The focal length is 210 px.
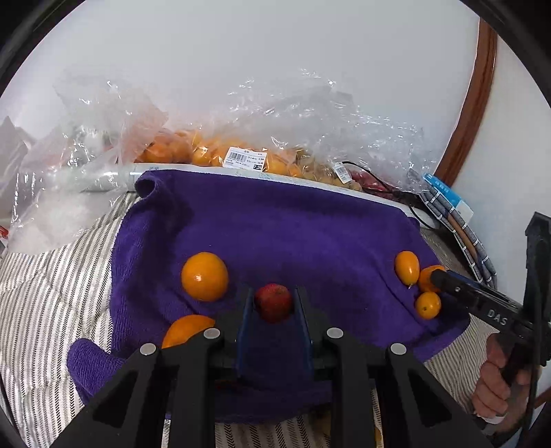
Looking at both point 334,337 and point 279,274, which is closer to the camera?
point 334,337

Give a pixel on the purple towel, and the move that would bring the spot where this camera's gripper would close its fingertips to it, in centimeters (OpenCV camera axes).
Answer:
(293,224), offset (2.3, -5.1, 10.2)

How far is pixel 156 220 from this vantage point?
0.149m

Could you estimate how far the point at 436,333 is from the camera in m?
0.161

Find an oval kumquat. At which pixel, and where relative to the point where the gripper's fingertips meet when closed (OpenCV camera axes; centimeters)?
(407, 267), offset (15.3, -0.3, 7.2)

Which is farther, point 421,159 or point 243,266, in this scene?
point 421,159

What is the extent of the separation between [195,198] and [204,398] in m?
0.190

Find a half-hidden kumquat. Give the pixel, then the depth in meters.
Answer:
(427, 277), 0.189 meters

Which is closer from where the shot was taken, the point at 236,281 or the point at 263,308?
the point at 263,308

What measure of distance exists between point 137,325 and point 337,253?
19.2 cm

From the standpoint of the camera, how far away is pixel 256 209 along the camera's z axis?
227mm

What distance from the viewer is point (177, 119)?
0.289 metres

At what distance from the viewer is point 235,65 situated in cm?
25.4

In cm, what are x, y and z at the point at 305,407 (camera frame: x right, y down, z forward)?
(1.8, 9.0, 8.6)

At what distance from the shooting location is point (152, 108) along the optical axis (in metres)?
0.198

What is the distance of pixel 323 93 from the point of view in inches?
12.36

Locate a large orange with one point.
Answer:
(205, 276)

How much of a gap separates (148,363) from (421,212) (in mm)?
455

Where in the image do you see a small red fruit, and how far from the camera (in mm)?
(274,302), 111 mm

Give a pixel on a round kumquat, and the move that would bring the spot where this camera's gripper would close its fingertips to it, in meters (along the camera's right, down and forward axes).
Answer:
[428,305], offset (0.161, 0.034, 0.036)

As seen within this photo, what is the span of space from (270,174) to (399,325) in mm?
221

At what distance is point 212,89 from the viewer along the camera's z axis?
273 millimetres

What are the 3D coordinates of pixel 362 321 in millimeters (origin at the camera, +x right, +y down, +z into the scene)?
(79, 72, 164)
